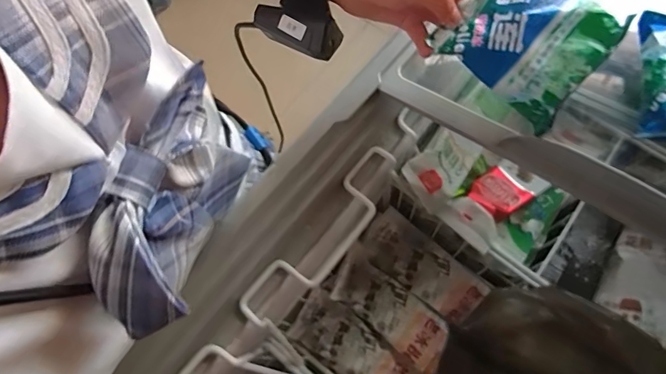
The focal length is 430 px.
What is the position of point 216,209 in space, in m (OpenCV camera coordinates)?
(-0.083, 0.015, 0.317)

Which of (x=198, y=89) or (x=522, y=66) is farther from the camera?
(x=522, y=66)

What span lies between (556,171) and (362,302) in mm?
285

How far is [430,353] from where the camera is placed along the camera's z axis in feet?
1.658

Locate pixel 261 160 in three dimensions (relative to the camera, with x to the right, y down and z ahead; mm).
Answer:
(-91, -35, 560)

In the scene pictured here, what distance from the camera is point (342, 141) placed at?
0.380 meters

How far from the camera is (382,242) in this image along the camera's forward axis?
53.0cm

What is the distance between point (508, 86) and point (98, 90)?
0.858 ft

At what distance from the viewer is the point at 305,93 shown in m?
1.372

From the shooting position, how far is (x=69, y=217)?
7.41 inches

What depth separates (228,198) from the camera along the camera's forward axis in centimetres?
32.6

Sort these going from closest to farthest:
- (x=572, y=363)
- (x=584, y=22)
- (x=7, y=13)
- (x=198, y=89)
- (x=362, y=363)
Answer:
(x=7, y=13) → (x=198, y=89) → (x=584, y=22) → (x=572, y=363) → (x=362, y=363)

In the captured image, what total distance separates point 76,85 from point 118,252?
0.245 ft

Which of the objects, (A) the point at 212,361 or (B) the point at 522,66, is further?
(A) the point at 212,361

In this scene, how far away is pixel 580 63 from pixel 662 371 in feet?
0.884

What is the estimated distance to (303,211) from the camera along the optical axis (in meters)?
0.387

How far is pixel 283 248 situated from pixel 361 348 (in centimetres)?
19.0

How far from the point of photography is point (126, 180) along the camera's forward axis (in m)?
0.214

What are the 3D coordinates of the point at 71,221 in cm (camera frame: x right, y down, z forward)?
(-10.9, 1.4, 18.9)

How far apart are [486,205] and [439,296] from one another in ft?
0.442

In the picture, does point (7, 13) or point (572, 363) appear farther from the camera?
point (572, 363)

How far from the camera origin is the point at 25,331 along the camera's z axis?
0.196 meters

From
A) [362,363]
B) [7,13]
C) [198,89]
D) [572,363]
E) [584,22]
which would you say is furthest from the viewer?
[362,363]
